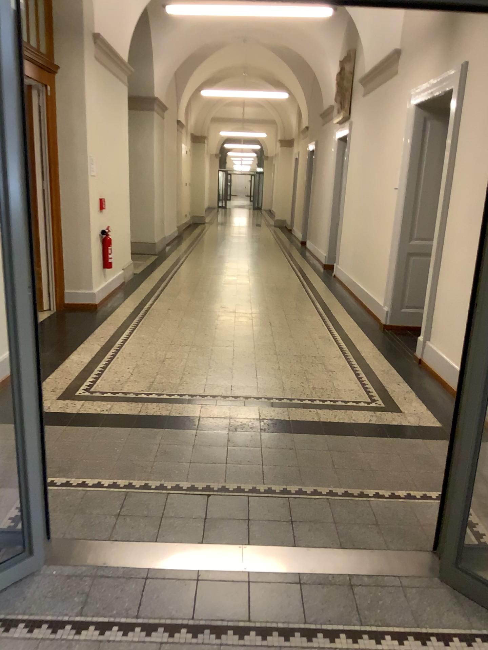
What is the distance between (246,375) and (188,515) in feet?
6.43

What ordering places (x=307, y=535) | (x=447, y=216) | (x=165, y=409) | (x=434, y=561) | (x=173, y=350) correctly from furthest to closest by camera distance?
(x=173, y=350) → (x=447, y=216) → (x=165, y=409) → (x=307, y=535) → (x=434, y=561)

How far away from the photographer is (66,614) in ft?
6.25

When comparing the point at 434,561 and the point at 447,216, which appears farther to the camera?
the point at 447,216

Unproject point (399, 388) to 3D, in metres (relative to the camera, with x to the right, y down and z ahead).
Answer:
(1.21, 0.55, 4.21)

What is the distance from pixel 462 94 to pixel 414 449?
285 cm

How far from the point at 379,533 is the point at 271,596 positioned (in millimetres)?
648

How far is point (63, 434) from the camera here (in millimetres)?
3324

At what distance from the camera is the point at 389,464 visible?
306 cm

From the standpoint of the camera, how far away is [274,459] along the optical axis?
10.1ft

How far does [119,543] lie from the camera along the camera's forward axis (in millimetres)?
2283

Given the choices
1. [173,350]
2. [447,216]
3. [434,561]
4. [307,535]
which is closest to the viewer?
[434,561]

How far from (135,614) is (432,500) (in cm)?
157

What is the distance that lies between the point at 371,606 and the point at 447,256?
3.27 meters

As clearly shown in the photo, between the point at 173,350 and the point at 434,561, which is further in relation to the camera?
the point at 173,350

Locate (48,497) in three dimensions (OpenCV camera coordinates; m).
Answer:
(-0.93, 0.86, 2.59)

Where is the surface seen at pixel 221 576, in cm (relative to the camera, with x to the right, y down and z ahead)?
(-9, 102, 212)

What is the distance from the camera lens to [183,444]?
322cm

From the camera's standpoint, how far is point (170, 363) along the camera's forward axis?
4637 mm

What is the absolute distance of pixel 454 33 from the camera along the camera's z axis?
4520 millimetres

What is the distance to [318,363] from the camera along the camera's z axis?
474cm

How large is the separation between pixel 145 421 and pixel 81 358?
1.43m
